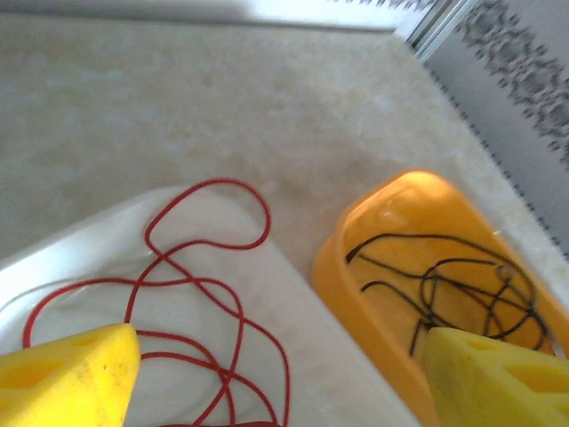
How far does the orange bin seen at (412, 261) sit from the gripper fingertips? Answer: approximately 0.271 m
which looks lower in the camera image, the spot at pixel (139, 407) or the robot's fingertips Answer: the spot at pixel (139, 407)
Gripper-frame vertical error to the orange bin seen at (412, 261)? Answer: down 0.113 m
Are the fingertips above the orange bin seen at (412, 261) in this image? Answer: no
